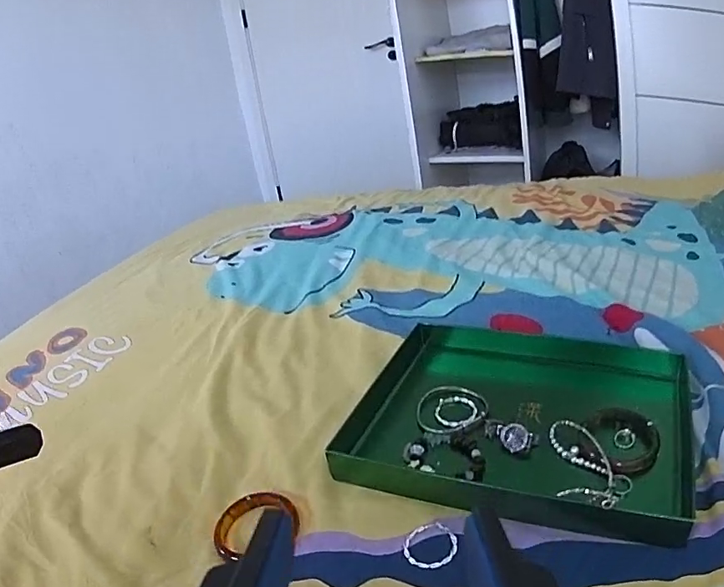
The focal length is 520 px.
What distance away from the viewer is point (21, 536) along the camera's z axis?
38.8cm

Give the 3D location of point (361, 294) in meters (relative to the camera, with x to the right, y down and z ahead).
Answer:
(-0.001, 0.001, 0.745)

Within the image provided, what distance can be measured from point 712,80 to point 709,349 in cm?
124.2

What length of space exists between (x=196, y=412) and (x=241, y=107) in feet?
7.994

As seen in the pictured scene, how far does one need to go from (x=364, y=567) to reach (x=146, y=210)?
2.152m

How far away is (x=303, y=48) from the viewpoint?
2360 mm

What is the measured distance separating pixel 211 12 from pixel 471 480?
2.729 m

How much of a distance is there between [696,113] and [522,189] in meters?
0.709

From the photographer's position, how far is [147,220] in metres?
2.168

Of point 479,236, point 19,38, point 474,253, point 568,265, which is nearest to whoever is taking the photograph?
point 568,265

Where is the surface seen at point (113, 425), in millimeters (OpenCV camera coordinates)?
(-304, 149, 557)

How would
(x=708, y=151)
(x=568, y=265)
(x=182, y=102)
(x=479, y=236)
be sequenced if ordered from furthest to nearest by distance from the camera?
(x=182, y=102)
(x=708, y=151)
(x=479, y=236)
(x=568, y=265)

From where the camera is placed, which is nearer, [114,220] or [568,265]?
[568,265]

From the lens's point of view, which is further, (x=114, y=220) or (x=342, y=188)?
(x=342, y=188)

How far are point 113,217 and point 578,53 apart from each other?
6.111ft

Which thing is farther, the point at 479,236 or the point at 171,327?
the point at 479,236

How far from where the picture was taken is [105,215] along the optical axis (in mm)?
1964

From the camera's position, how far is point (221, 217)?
1.468 m

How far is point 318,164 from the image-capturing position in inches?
103.46

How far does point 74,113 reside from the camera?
5.817ft

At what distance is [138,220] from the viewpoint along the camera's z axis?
2.119 metres

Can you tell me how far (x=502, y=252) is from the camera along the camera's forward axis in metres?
0.805

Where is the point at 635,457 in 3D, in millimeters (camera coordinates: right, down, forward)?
(236, 133, 379)
